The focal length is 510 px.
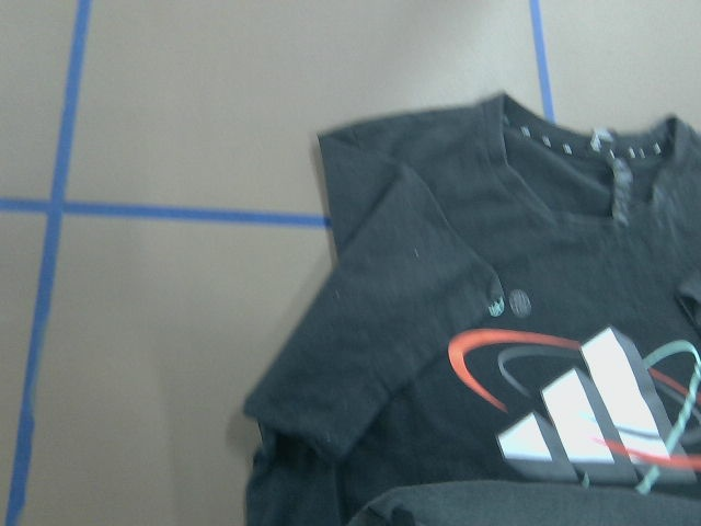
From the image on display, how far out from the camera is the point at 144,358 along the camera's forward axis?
1.161 feet

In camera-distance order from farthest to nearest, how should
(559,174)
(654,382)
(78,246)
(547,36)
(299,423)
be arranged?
(547,36) > (559,174) > (654,382) > (78,246) > (299,423)

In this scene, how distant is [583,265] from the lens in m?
0.42

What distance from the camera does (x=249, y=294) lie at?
1.241ft

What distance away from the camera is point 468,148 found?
437mm

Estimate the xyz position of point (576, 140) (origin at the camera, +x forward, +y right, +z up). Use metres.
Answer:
(0.458, 0.203, 0.113)

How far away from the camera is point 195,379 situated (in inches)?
13.98

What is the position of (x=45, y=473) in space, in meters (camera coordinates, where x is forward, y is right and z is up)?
(0.325, -0.196, -0.133)

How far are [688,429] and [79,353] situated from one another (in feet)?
1.49

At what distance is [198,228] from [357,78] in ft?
0.63

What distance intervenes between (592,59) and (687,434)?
349mm

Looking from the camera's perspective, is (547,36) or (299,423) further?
(547,36)

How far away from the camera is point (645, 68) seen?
0.50m

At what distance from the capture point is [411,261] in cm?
38.8

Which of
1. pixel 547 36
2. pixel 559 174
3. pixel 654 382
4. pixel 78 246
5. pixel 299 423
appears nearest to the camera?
pixel 299 423

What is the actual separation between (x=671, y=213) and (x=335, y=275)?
306 millimetres

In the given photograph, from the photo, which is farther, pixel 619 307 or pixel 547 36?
pixel 547 36

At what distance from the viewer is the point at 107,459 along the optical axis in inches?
13.10

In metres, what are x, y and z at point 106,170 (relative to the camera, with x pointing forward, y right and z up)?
(0.388, -0.186, 0.073)

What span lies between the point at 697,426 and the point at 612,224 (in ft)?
0.56

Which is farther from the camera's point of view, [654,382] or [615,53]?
[615,53]

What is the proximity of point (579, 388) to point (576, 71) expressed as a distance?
0.993ft

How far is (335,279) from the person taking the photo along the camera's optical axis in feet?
1.23
